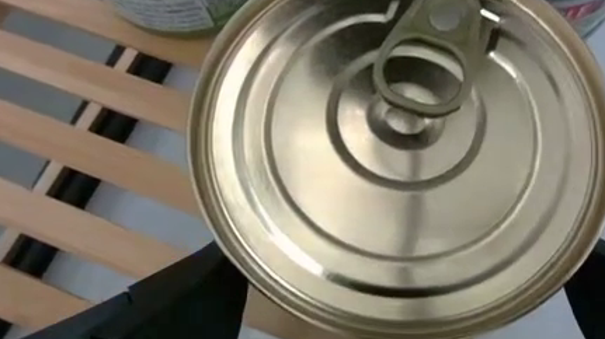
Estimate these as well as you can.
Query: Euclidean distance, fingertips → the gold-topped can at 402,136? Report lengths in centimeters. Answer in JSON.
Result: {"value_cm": 3.0}
